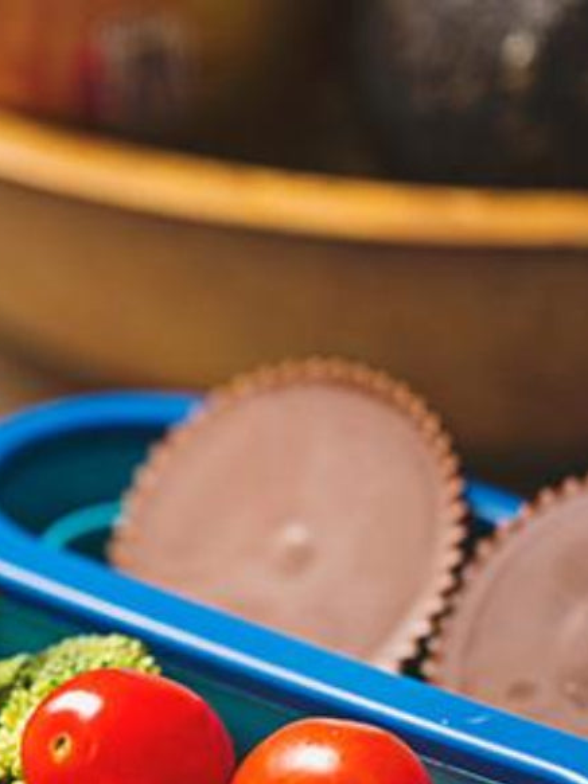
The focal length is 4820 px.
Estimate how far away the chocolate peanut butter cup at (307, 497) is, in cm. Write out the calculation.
Endpoints: (139, 466), (456, 580)
Real size ≈ 4.6 cm
Apparent size = √((456 − 139)² + (580 − 466)²) = 337 px
Distance = focal length × real size / apparent size = 4820 × 4.6 / 337 = 65.8 cm
